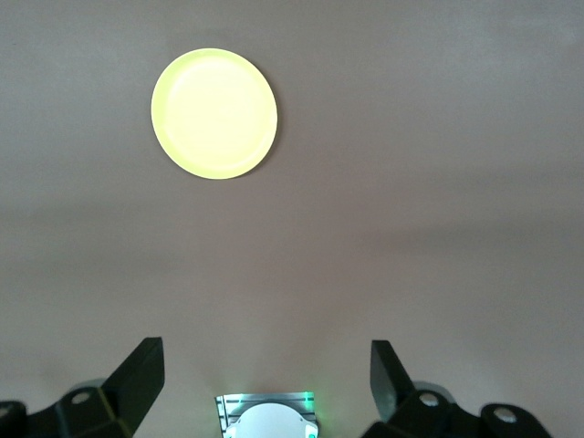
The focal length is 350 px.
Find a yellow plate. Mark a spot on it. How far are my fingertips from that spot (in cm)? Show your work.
Where the fingertips would meet: at (271, 349), depth ≈ 16.4 cm
Yellow plate: at (213, 102), depth ≈ 52.4 cm
Forward = object depth - fingertip depth = 52.4 - 16.4 = 36.0 cm
Right of the fingertips ≈ -10.9 cm
Down from the fingertips ≈ -23.5 cm
Distance = sqrt(forward^2 + right^2 + down^2) = sqrt(36.0^2 + (-10.9)^2 + (-23.5)^2) = 44.4 cm
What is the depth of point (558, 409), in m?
0.70
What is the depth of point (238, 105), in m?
0.53
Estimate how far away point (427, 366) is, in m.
0.67
